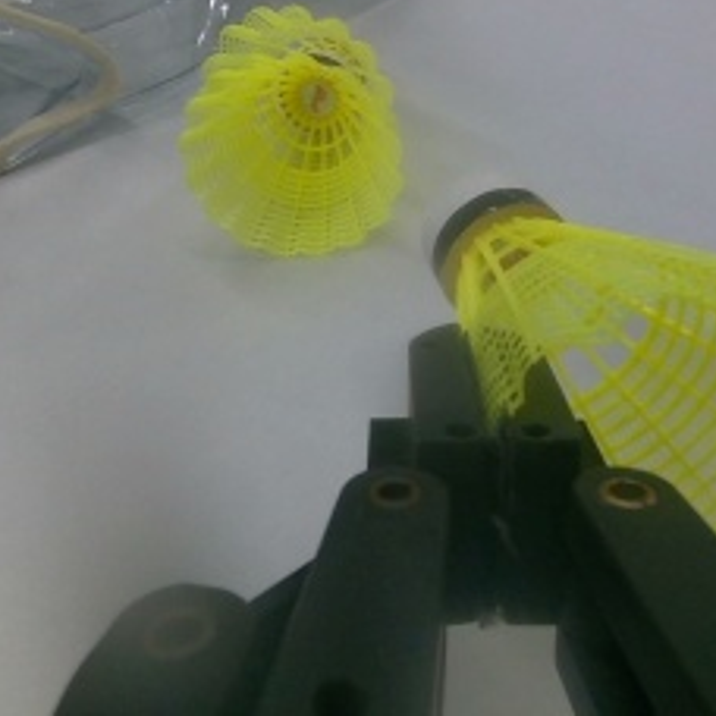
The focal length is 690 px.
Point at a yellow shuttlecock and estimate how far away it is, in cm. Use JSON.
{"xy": [290, 139], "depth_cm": 23.9}
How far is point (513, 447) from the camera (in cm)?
7.7
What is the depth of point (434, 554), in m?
0.062
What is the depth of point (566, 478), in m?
0.077
